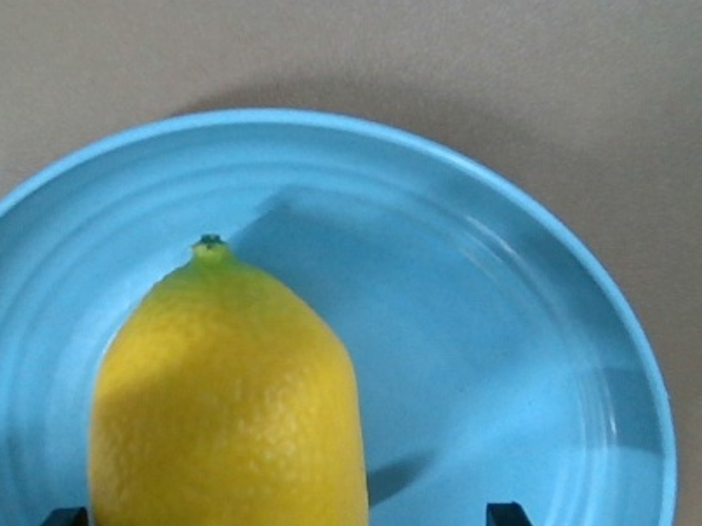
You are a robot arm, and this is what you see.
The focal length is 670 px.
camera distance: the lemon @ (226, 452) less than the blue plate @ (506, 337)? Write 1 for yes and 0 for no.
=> 1
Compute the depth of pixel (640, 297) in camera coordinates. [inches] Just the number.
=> 7.1
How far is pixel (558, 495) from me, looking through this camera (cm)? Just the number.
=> 18.1
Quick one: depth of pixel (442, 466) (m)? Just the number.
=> 0.184
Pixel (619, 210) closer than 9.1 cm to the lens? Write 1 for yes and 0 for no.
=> 0
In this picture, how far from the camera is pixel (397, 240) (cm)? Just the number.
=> 16.7
